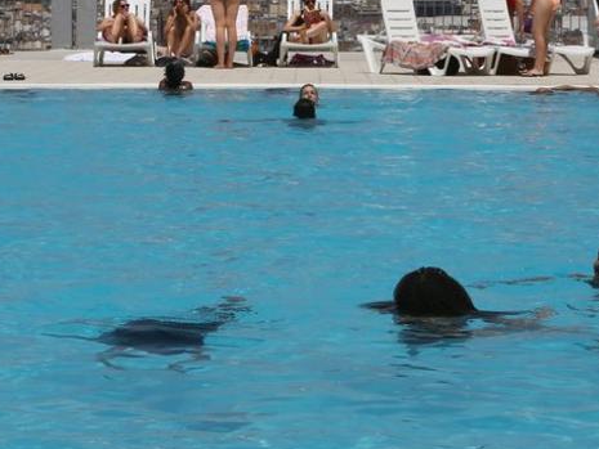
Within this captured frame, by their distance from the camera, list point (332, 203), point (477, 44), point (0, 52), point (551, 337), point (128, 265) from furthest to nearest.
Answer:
point (0, 52), point (477, 44), point (332, 203), point (128, 265), point (551, 337)

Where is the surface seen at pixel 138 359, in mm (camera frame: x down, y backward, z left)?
(594, -8203, 707)

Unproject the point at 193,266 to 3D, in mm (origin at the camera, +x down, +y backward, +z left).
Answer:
(241, -10599, 598)

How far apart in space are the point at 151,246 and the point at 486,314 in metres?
2.98

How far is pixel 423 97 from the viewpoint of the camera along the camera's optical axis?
737 inches

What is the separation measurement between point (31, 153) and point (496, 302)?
654 centimetres

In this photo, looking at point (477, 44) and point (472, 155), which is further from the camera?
point (477, 44)

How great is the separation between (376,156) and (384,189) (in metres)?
1.59

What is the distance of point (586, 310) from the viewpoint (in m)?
9.18

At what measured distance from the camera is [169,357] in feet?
27.0

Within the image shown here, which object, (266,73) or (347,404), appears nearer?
(347,404)

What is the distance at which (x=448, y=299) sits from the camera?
28.1 feet

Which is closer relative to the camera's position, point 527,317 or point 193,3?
point 527,317

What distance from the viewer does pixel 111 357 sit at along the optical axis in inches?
325

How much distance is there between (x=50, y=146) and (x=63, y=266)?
17.3ft

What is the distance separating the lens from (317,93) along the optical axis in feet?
59.0

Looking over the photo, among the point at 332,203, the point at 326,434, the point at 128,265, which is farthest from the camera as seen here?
the point at 332,203

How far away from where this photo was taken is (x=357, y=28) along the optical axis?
89.5 ft

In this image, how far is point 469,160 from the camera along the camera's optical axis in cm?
1492

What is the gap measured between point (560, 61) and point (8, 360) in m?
17.9

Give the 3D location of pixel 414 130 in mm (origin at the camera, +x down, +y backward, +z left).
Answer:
(-832, -16592, -1016)

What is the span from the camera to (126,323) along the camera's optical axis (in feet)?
29.9

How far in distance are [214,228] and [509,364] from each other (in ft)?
13.7
